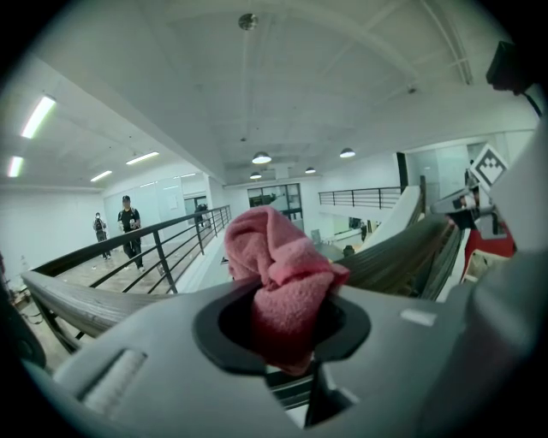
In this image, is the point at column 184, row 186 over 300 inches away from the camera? no
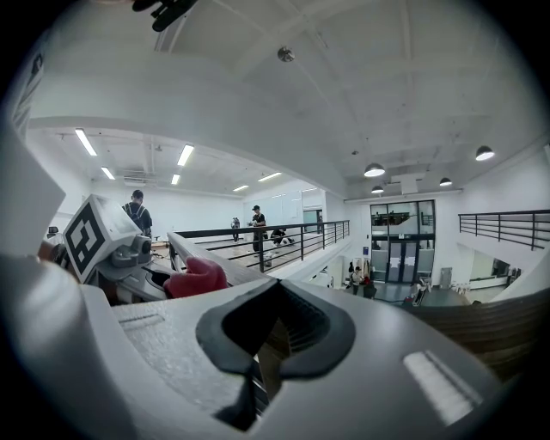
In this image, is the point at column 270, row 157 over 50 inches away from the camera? yes
